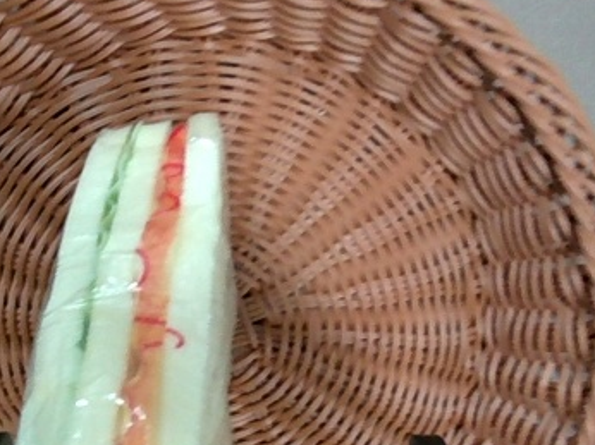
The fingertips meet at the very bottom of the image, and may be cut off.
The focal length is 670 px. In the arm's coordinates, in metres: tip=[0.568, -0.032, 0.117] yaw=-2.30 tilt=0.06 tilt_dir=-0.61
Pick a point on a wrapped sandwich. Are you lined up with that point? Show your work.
Wrapped sandwich: pixel (141, 359)
Where the gripper would land: (223, 408)
Offset right in the image: about -0.021 m
Offset up in the image: about 0.016 m
Image right, in the arm's axes = (cos(yaw), sin(yaw)) = (cos(-2.30), sin(-2.30)) = (-0.666, -0.746)
Image up, in the arm's axes = (-sin(yaw), cos(yaw)) = (0.746, -0.666)
Move = offset right * image right + offset up * image up = -0.021 * (-0.666, -0.746) + 0.016 * (0.746, -0.666) = (0.026, 0.005) m
New position = tip + move = (0.568, -0.032) + (0.026, 0.005) = (0.594, -0.027) m
Distance to move = sqrt(0.026^2 + 0.005^2) = 0.026 m
Lined up (within 0.02 m)? 0.026 >= 0.02, so no
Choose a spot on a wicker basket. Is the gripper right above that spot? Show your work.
Wicker basket: pixel (468, 258)
Where the gripper would land: (223, 408)
Offset right in the image: about 0.092 m
Offset up in the image: about 0.030 m
Image right, in the arm's axes = (cos(yaw), sin(yaw)) = (cos(-2.30), sin(-2.30)) = (-0.666, -0.746)
Image up, in the arm's axes = (-sin(yaw), cos(yaw)) = (0.746, -0.666)
Move = offset right * image right + offset up * image up = 0.092 * (-0.666, -0.746) + 0.030 * (0.746, -0.666) = (-0.039, -0.089) m
New position = tip + move = (0.568, -0.032) + (-0.039, -0.089) = (0.529, -0.121) m
Distance to move = sqrt((-0.039)^2 + (-0.089)^2) = 0.097 m
Lined up (within 0.02 m)? 0.097 >= 0.02, so no
